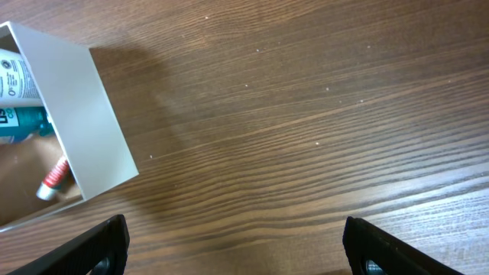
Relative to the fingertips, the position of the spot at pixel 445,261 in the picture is lower.
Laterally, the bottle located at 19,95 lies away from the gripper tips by 21.6cm to the left.
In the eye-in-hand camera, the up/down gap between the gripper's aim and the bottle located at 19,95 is 0.9cm up.
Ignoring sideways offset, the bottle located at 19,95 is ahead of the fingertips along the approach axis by 15.9cm.
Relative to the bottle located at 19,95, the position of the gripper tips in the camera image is lower.
